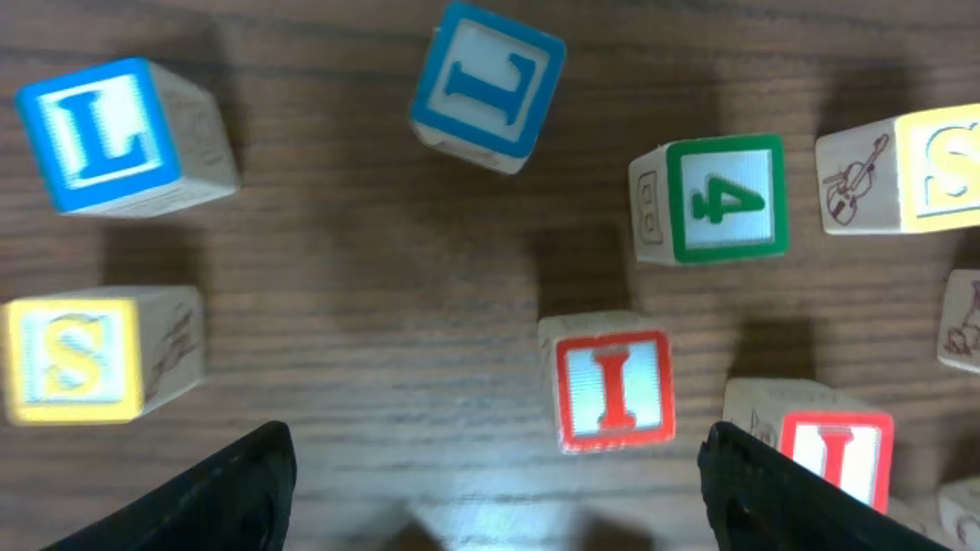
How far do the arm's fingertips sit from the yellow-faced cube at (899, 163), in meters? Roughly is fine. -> about 0.12 meters
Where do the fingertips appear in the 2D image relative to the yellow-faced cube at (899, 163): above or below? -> below
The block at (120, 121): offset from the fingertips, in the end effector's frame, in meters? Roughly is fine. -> left by 0.09 meters, up by 0.05 meters and forward by 0.05 meters
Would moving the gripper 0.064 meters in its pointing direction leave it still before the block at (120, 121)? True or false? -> false
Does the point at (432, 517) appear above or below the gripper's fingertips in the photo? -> below
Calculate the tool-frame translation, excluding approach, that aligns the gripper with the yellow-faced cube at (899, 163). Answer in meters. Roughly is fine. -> right by 0.10 meters and up by 0.04 meters
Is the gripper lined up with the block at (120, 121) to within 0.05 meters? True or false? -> false
